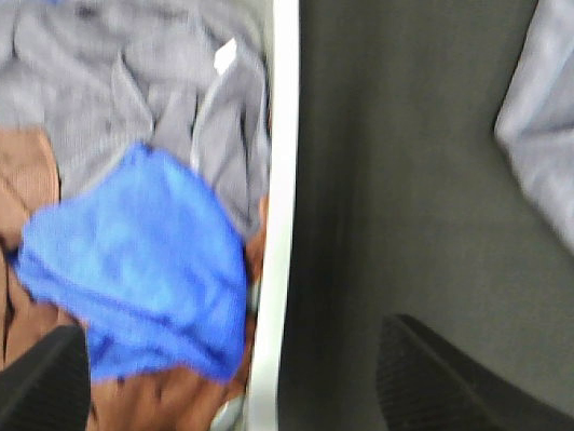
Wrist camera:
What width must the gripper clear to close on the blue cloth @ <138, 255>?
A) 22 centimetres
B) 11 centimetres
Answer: B
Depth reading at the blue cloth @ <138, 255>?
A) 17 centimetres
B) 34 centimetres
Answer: B
